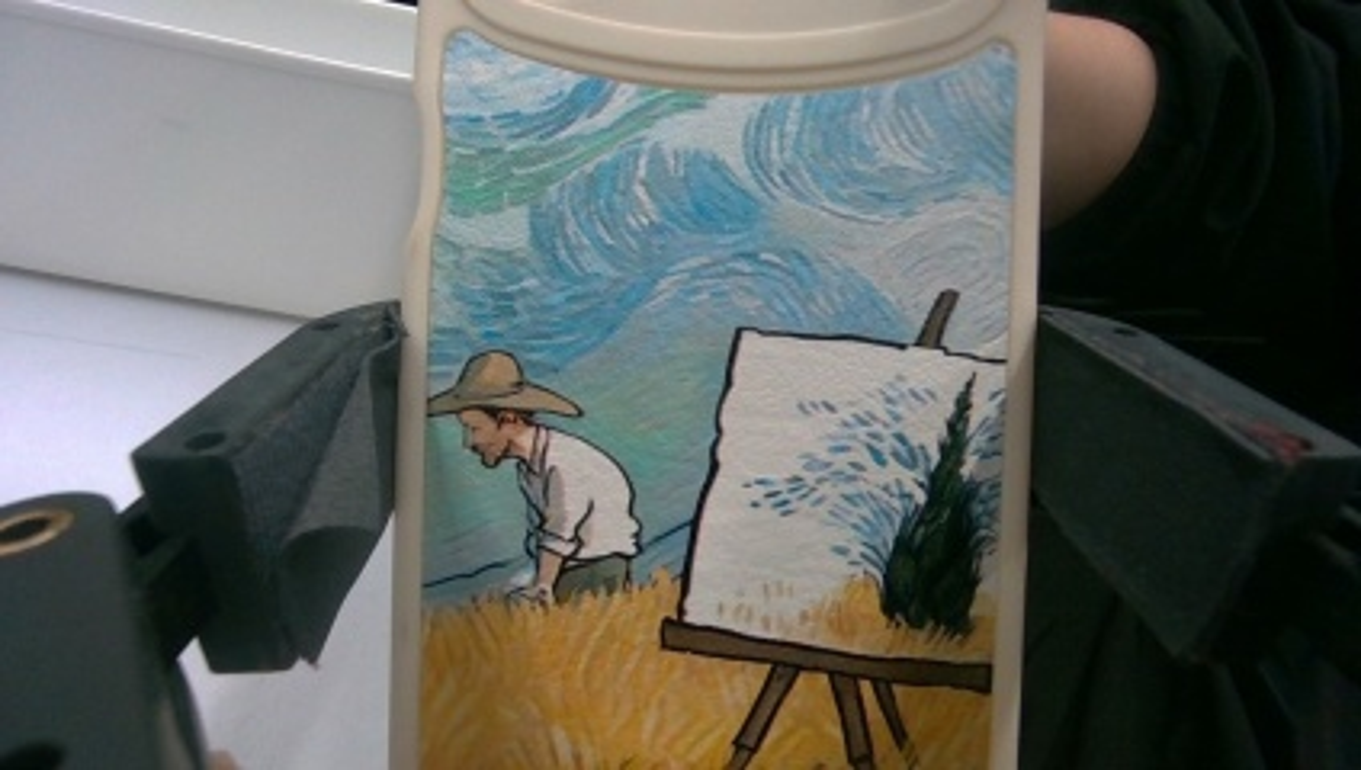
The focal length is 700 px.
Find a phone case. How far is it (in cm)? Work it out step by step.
Pixel: (720, 296)
Opposite edges: (403, 375), (1029, 391)
Apparent size = √((1029 - 403)² + (391 - 375)²) = 626 px
Actual size ≈ 7.6 cm
Distance = focal length × actual size / apparent size = 700 × 7.6 / 626 = 8.5 cm
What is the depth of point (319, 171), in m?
0.21
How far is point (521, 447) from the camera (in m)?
0.08
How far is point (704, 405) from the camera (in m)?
0.08
